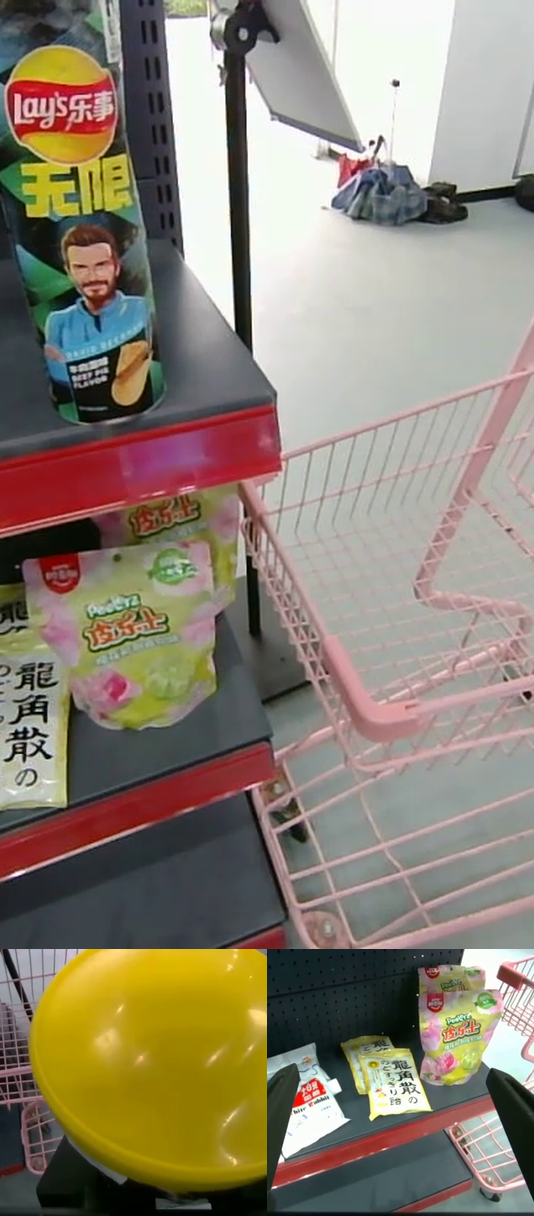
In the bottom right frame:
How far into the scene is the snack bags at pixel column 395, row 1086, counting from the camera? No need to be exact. Estimated at 529 millimeters.
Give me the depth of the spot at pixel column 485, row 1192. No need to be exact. Its depth is about 887 millimeters.
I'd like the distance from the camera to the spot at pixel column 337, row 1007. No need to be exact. That's 574 millimeters.
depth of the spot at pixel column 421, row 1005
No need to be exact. Roughly 481 millimeters.
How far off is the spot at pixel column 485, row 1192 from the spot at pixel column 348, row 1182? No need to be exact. They're about 481 millimeters apart.
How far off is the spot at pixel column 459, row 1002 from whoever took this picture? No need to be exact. It's roughly 494 millimeters from the lens.
